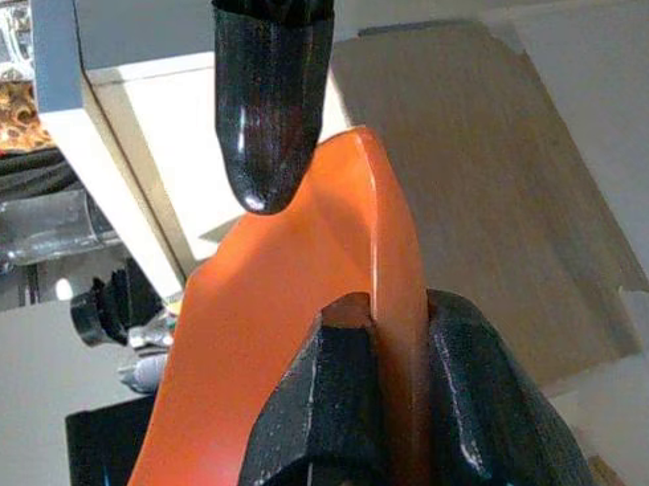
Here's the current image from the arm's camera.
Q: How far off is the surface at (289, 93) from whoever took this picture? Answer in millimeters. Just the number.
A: 142
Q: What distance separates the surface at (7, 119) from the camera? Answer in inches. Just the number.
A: 24.9
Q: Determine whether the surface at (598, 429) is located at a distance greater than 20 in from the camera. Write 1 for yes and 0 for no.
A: 0
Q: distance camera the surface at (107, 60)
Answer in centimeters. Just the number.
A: 46.2
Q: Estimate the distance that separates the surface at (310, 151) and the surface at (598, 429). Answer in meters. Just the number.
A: 0.329
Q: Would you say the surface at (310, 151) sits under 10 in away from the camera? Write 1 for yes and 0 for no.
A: 1
